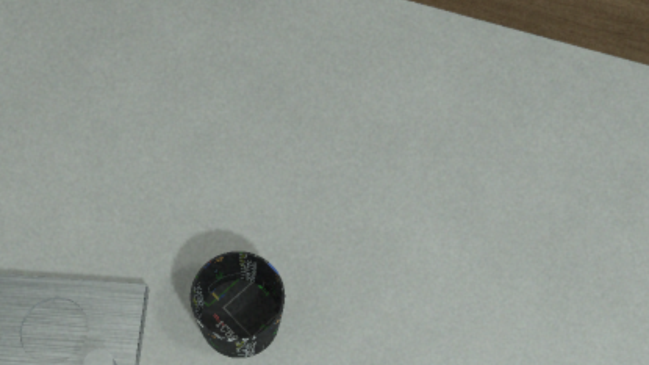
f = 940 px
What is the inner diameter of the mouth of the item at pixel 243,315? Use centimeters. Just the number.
4.7
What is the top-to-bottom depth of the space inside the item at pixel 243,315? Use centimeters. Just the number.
3.5
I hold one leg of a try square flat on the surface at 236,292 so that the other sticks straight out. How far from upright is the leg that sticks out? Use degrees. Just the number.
0
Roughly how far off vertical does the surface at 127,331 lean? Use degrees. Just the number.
90
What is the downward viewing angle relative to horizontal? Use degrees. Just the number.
64
